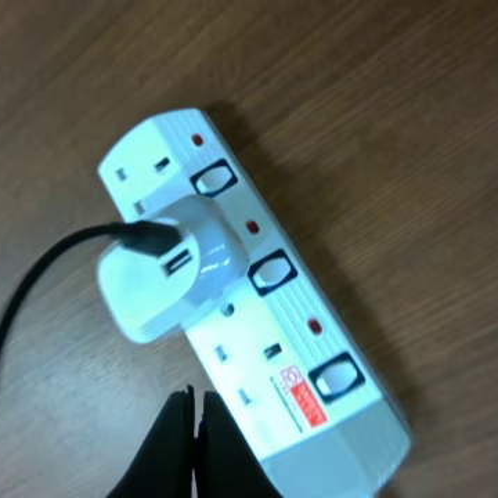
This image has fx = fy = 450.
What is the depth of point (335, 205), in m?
0.22
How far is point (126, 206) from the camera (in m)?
0.24
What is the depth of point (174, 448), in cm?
6.8
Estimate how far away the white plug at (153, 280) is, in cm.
20.8
